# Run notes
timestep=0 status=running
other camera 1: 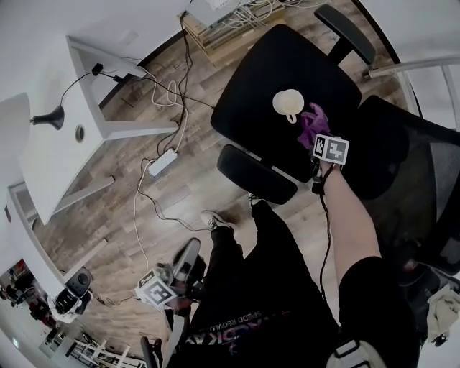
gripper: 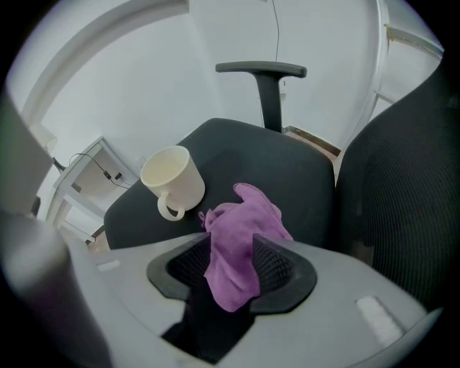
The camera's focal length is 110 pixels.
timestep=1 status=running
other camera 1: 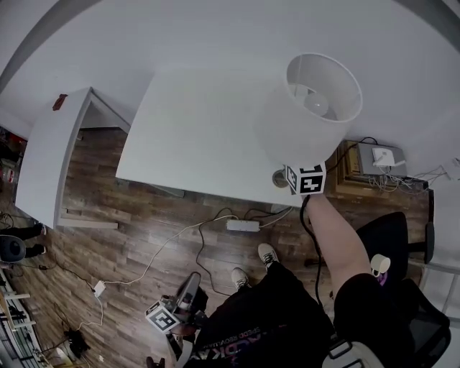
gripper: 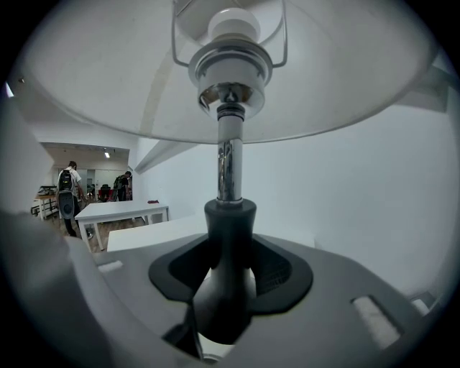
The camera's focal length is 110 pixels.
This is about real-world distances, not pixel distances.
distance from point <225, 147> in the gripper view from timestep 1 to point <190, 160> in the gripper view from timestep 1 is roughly 0.87 m
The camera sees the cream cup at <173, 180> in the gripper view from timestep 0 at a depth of 0.14 m.
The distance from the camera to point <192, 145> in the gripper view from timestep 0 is 0.31 m.
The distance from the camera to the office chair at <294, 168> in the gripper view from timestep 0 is 0.21 m.
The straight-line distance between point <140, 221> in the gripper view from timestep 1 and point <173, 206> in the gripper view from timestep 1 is 2.20 m.
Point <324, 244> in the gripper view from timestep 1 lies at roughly 0.31 m from the camera.
